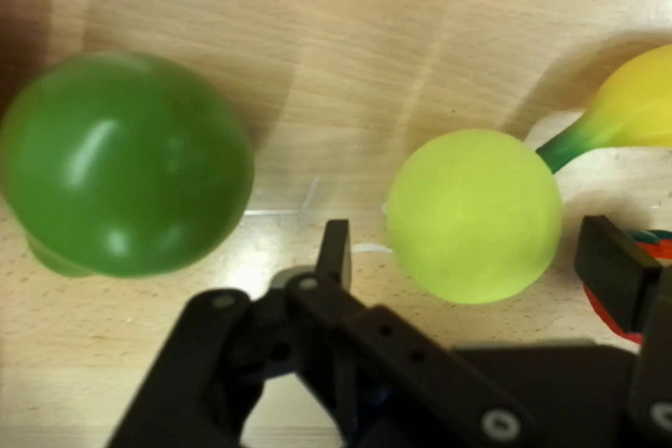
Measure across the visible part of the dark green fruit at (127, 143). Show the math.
Physical size: about 6.2 cm
Endpoints: (127, 53), (127, 277)
Apparent size = 277 - 53 = 224 px
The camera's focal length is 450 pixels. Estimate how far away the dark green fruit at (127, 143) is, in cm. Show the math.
Distance from the camera = focal length * physical size / apparent size = 450 * 6.2 / 224 = 12.5 cm
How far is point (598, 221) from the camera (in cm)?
16.0
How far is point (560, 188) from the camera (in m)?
0.19
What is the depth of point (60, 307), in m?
0.20
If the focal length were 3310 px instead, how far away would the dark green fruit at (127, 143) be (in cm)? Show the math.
Distance from the camera = focal length * physical size / apparent size = 3310 * 6.2 / 224 = 91.6 cm
